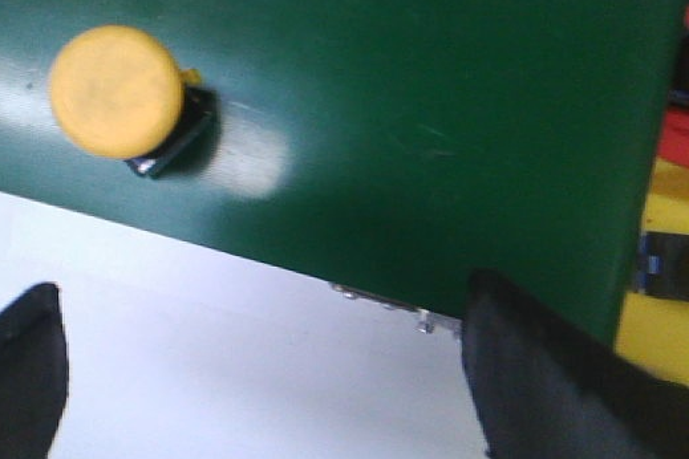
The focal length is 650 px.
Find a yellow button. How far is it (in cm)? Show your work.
Pixel: (114, 81)
Edges: (49, 92), (182, 92)
Span in the image = 182 − 49 = 133 px
Real span ≈ 3.8 cm
Depth = focal length × real span / span in the image = 650 × 3.8 / 133 = 18.6 cm
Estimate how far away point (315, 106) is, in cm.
25.8
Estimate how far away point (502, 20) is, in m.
0.259
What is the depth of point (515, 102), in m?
0.257
